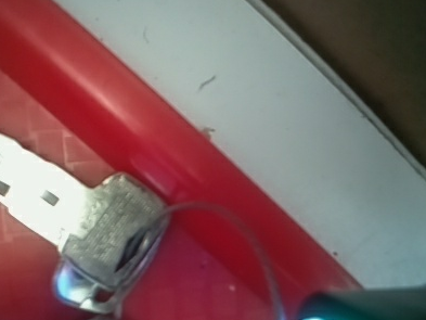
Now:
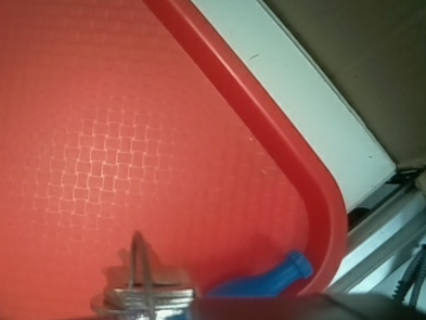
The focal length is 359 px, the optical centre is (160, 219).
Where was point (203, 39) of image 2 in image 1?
[66, 70]
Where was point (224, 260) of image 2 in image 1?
out of view
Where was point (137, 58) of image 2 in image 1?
out of view
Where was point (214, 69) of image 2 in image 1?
[114, 143]
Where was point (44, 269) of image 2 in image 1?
out of view
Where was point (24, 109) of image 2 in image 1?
out of view
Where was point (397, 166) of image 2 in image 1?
out of view
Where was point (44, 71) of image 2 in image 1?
out of view
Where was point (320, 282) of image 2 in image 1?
out of view
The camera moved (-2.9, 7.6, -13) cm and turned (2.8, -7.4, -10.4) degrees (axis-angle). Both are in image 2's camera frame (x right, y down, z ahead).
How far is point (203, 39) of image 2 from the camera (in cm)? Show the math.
In image 1: (66, 70)
Lens distortion: small
Without the rotation = (66, 70) rotated by (-2.8, 7.4, 10.4) degrees = (141, 83)
Shift in x = 141 − 203 = -62 px
Pixels from centre = 141 − 160 = -19 px
Depth = (focal length × move right − pixels from centre × move ahead) ÷ shift = (359 × (-2.9) − (-19) × (-13)) ÷ (-62) = (-1041.1 − 247) ÷ (-62) = -1288.1 ÷ (-62) = 20.8 cm
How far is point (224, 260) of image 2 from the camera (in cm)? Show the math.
In image 1: out of view, so can't triangulate
Estimated depth ≈ 22.5 cm
